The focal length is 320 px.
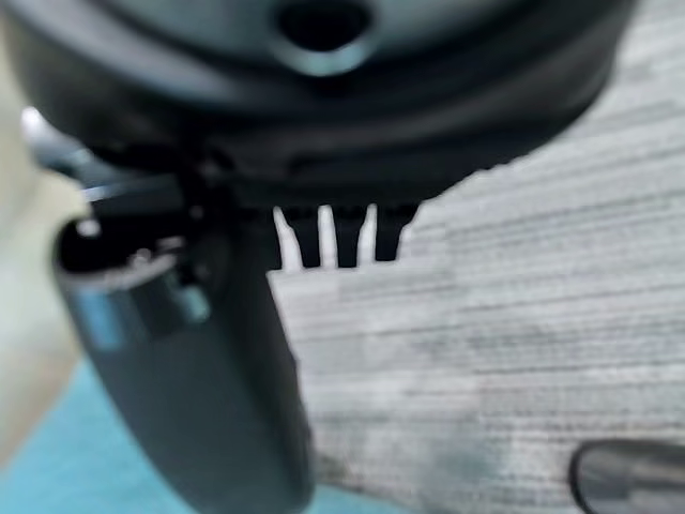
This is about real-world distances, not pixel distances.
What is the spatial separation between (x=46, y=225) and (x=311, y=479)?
1.141 ft

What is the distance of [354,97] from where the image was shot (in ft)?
0.156

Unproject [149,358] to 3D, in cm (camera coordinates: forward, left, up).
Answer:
(6.2, 3.7, -1.7)

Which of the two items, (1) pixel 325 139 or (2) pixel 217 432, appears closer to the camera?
(1) pixel 325 139

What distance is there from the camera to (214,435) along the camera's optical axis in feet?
0.254

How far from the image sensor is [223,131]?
5.0 cm

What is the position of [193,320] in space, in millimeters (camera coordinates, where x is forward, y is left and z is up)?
(61, 28, -10)

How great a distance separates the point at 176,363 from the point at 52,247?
3.2 centimetres

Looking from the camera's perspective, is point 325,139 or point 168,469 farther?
point 168,469

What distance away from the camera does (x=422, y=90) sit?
0.048 metres

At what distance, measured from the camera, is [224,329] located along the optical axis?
6.5 cm

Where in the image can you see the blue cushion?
(65, 472)

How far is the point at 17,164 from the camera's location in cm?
28.9

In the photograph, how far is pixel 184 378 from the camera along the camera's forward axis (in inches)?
2.61

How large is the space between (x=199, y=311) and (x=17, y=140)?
14.70 inches

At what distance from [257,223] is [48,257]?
0.040 meters

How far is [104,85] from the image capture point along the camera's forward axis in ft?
0.141
